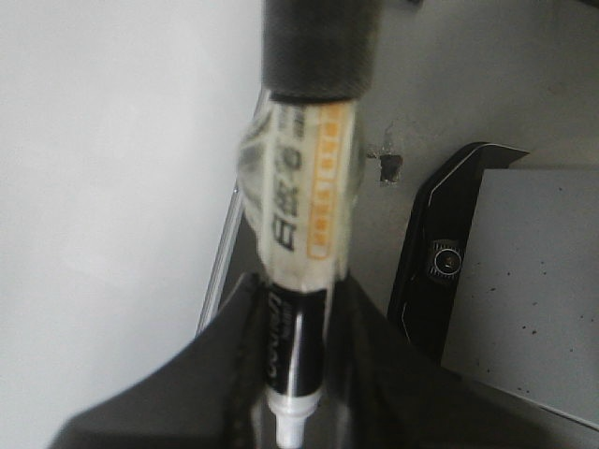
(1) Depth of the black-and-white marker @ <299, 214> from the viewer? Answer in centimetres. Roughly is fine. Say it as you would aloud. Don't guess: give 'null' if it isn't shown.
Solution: ten centimetres
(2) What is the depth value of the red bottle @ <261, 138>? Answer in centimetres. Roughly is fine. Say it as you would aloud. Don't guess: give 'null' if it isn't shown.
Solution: null
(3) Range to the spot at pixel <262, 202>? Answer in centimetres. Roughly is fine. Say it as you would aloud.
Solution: ten centimetres
